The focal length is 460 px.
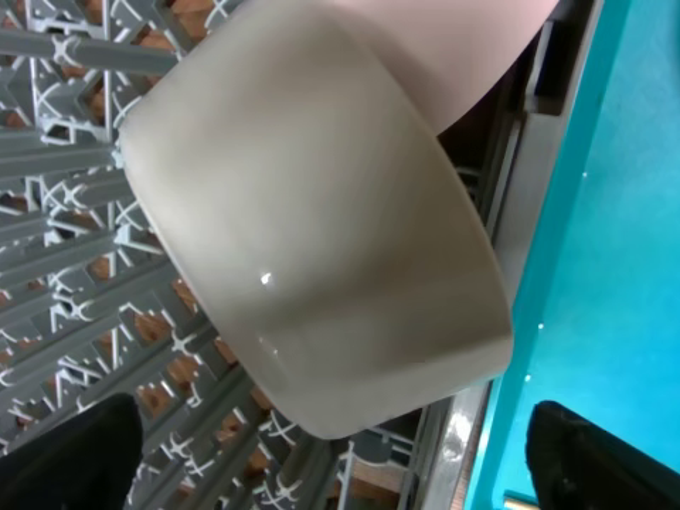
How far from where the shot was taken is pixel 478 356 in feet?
0.309

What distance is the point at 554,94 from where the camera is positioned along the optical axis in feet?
0.370

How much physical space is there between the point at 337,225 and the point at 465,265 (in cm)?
2.3

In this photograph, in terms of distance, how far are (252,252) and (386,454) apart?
20.6cm

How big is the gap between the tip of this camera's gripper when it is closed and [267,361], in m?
0.018

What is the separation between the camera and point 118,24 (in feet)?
0.773

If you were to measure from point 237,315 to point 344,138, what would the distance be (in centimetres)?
3.8

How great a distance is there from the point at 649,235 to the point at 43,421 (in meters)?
0.406

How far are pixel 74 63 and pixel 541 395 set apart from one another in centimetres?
25.6

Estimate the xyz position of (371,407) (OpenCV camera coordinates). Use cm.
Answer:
(0.7, 3.3, 10.1)

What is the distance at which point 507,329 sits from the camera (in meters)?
0.090

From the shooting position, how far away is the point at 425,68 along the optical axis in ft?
0.320

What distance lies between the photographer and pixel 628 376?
0.222m

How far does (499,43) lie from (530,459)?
0.086 m

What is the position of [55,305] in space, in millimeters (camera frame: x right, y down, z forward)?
(-191, 34, 306)

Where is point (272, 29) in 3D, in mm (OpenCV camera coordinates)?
(-13, -42, 86)

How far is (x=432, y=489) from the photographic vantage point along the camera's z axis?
0.154 metres

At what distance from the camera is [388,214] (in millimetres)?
78

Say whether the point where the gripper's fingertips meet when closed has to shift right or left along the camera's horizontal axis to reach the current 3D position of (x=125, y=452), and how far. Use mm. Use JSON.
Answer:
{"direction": "left", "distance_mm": 40}

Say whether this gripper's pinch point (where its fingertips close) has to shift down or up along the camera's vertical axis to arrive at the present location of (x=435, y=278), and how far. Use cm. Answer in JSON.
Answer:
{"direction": "up", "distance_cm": 3.0}

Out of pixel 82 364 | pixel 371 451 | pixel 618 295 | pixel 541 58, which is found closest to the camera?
pixel 541 58

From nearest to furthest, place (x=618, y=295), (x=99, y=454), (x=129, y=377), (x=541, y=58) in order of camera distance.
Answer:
(x=99, y=454) < (x=541, y=58) < (x=618, y=295) < (x=129, y=377)

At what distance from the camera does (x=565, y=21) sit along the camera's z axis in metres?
0.109

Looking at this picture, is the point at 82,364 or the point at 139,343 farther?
the point at 82,364

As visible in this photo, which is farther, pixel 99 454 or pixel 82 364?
pixel 82 364

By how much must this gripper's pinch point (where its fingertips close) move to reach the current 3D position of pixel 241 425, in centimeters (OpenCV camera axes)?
(-6.0, 7.4, 19.4)

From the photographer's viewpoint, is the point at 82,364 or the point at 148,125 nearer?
the point at 148,125
